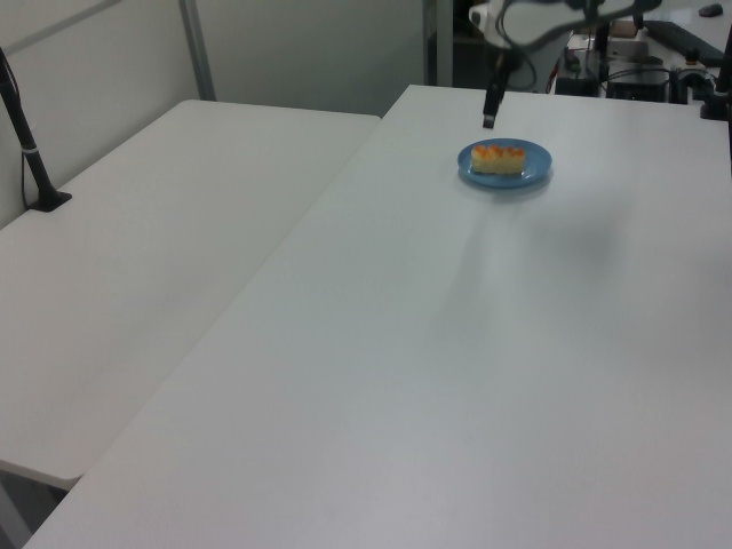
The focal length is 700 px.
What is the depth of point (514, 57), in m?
1.27
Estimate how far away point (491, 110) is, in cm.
132.0
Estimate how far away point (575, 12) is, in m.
1.04
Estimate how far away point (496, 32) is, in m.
1.23
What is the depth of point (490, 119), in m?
1.35
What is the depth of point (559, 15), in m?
1.06
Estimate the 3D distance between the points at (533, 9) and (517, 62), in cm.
21.2
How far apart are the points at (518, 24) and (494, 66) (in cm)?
19.4
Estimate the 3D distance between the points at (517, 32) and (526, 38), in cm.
1.7
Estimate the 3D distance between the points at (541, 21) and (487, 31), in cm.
18.8
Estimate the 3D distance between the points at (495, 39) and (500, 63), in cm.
4.9
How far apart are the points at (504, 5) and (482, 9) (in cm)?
17.4
